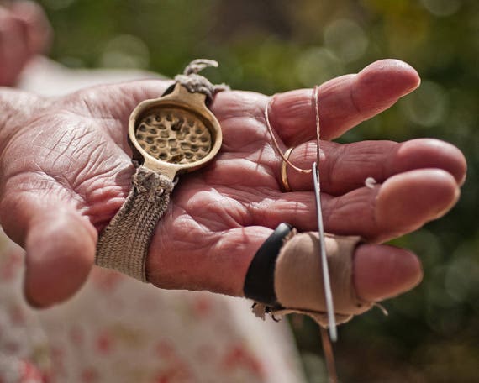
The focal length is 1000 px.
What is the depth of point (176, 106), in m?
0.453
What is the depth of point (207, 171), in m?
0.433
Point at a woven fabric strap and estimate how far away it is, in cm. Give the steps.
Position in the image: (134, 224)
Edge pixels: (115, 269), (157, 173)
Size in pixels = √((157 − 115)² + (269 − 173)²) = 105 px
Real size ≈ 4.2 cm
Depth = focal length × real size / size in pixels = 1000 × 4.2 / 105 = 40.0 cm
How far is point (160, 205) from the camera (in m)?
0.405
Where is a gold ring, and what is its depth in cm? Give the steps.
Position in the image: (285, 171)
Edge pixels: (284, 191), (289, 148)
Size in pixels = √((289 − 284)² + (191 − 148)²) = 43 px
Real size ≈ 1.8 cm
Depth = focal length × real size / size in pixels = 1000 × 1.8 / 43 = 41.9 cm
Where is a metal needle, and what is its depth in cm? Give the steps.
Position in the image: (323, 258)
Edge pixels: (314, 162), (333, 340)
Size in pixels = √((333 − 314)² + (340 − 162)²) = 179 px
Real size ≈ 6.4 cm
Depth = focal length × real size / size in pixels = 1000 × 6.4 / 179 = 35.8 cm
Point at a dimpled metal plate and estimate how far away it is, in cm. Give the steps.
Position in the image: (173, 135)
Edge pixels: (137, 126), (211, 145)
Size in pixels = √((211 − 137)² + (145 − 126)²) = 76 px
Real size ≈ 3.4 cm
Depth = focal length × real size / size in pixels = 1000 × 3.4 / 76 = 44.7 cm
